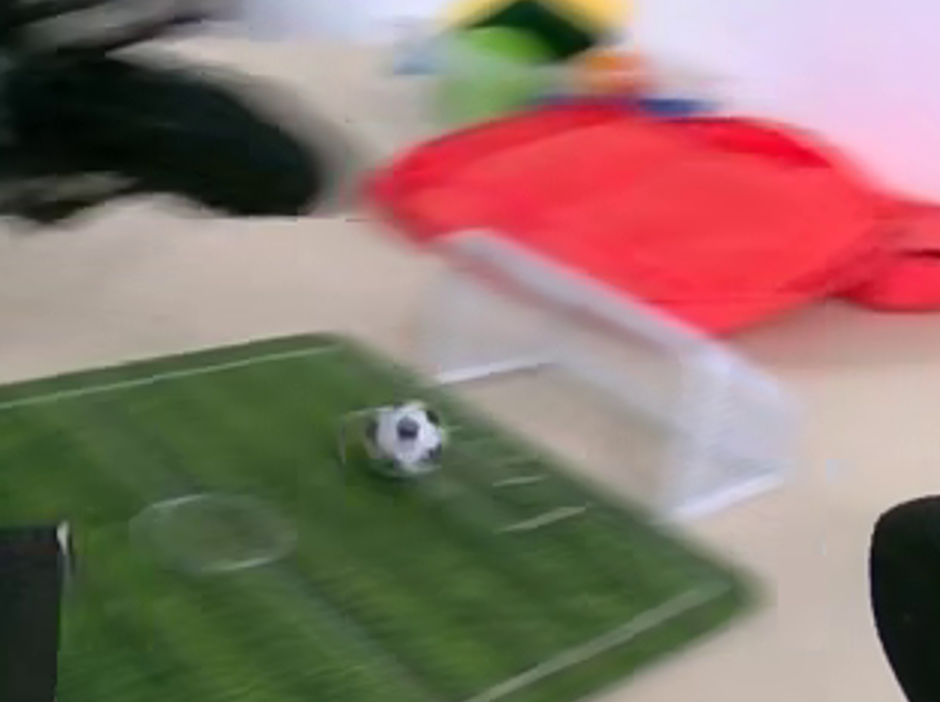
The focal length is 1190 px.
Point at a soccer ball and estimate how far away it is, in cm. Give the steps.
Pixel: (403, 439)
Edges: (364, 439), (445, 439)
Span in the image = 445 - 364 = 81 px
Physical span ≈ 2.5 cm
Depth = focal length · physical span / span in the image = 1190 · 2.5 / 81 = 36.7 cm
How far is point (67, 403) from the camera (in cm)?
37.2
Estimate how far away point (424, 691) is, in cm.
26.6
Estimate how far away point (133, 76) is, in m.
0.293
